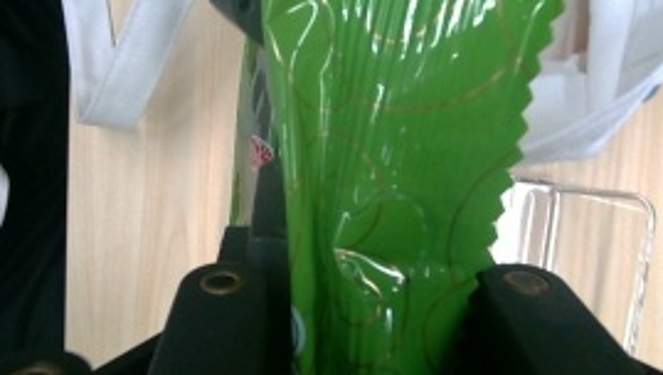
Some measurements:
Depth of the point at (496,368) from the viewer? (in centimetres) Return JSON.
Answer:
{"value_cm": 7.0}
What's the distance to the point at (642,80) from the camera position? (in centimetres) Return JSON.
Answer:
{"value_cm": 20.3}
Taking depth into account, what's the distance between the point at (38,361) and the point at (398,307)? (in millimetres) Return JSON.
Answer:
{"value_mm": 44}
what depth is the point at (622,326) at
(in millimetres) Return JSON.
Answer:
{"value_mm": 326}
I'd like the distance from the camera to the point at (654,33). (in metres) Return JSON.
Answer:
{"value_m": 0.215}
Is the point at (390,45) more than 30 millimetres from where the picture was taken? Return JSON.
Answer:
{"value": true}
